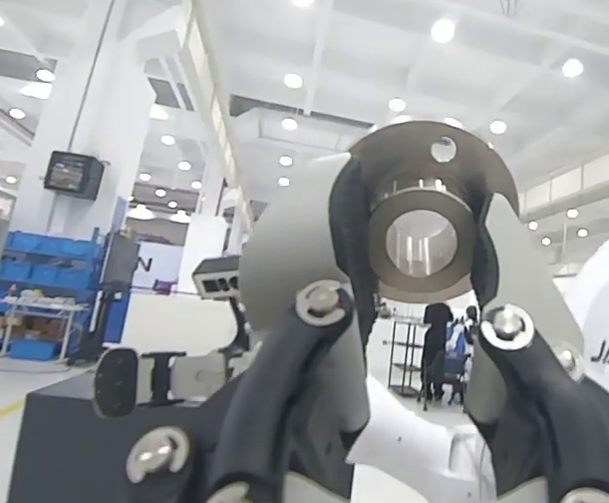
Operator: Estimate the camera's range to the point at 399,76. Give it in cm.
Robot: The camera is 720.2 cm from the point at 399,76.
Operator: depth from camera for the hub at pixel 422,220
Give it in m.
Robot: It's roughly 0.134 m from the lens.
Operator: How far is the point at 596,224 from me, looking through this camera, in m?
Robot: 7.469 m, roughly.
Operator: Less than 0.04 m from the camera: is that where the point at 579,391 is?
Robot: No
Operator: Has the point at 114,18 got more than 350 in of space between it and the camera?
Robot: No
